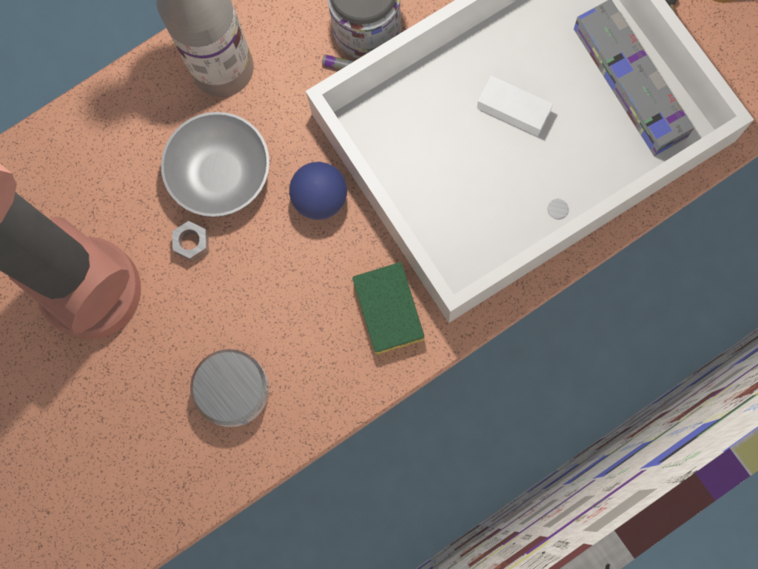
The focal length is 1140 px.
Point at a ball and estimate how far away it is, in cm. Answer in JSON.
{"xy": [317, 190], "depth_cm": 127.2}
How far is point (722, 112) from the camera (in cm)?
128.8
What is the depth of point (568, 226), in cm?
124.4
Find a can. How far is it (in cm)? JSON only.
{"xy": [229, 387], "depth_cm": 126.2}
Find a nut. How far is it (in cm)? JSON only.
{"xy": [185, 232], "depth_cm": 132.2}
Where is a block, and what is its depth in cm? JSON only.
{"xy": [514, 105], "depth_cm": 132.3}
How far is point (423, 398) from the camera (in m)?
2.086
